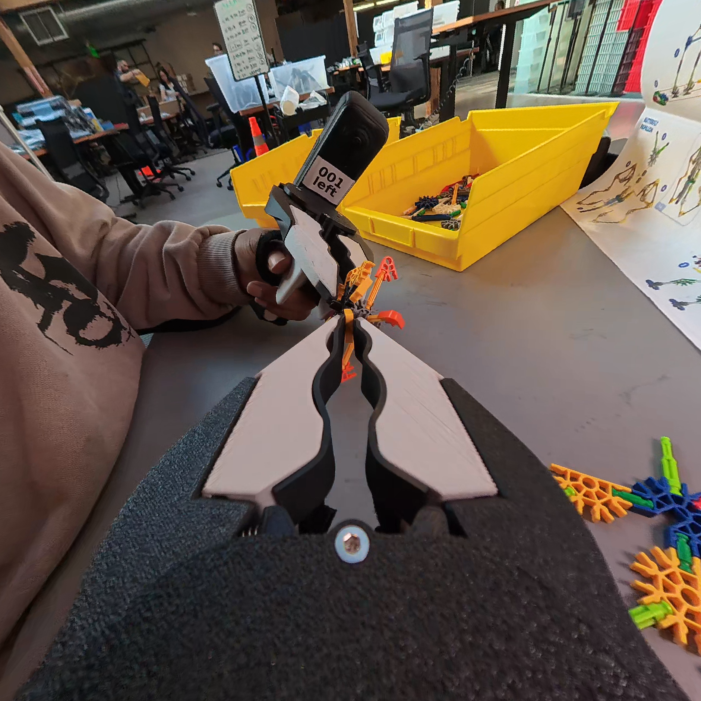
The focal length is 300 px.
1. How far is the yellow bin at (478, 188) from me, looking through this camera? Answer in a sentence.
The yellow bin at (478, 188) sits 11.1 in from the camera.
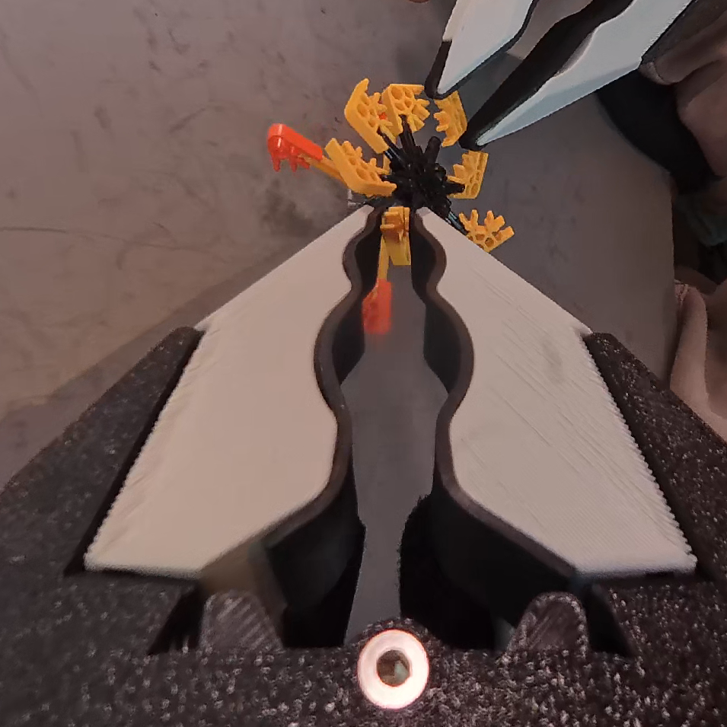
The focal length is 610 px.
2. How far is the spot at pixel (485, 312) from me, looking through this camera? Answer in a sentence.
The spot at pixel (485, 312) sits 3.9 in from the camera.
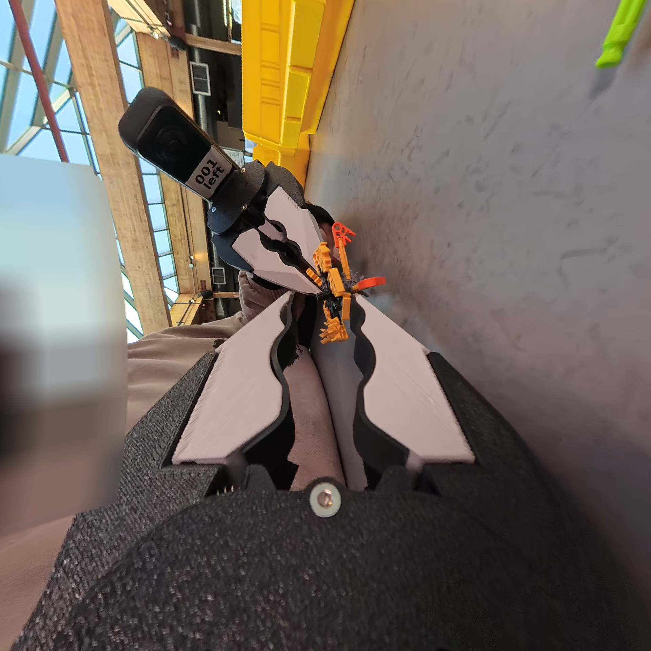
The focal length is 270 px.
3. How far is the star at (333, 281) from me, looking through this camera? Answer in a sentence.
The star at (333, 281) sits 5.5 in from the camera.
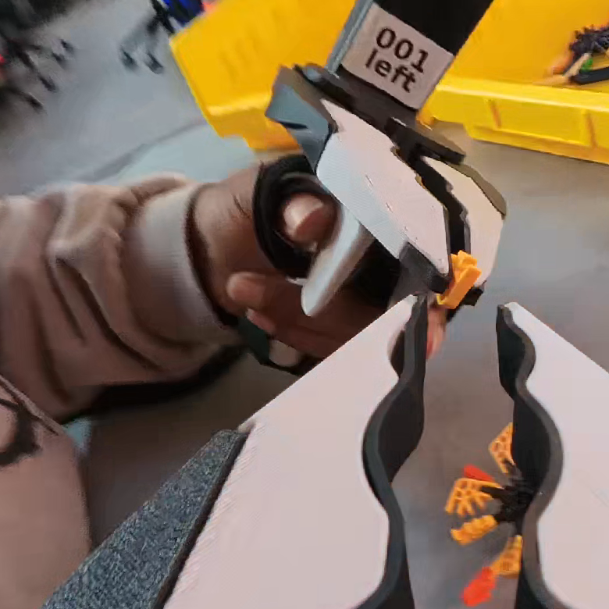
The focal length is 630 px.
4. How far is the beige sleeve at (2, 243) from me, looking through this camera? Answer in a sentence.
The beige sleeve at (2, 243) sits 15.4 in from the camera.
